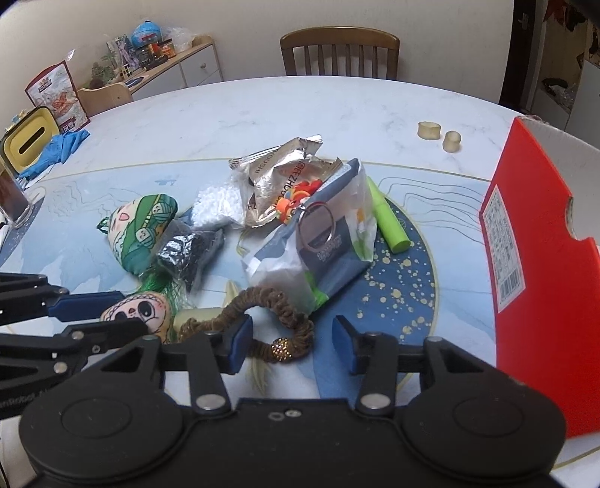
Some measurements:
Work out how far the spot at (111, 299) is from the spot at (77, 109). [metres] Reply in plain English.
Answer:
The distance from the spot at (111, 299) to the spot at (77, 109) is 0.756 m.
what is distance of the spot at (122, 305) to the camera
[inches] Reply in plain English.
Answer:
The spot at (122, 305) sits 6.2 in from the camera.
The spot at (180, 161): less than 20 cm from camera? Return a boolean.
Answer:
False
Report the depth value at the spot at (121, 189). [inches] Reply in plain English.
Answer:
The camera is separated from the spot at (121, 189) by 12.7 in.
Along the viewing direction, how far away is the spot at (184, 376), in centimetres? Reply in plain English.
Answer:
Measured from the camera, the spot at (184, 376) is 17.0 cm away.
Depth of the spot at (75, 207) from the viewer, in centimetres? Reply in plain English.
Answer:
The spot at (75, 207) is at a depth of 32.3 cm.
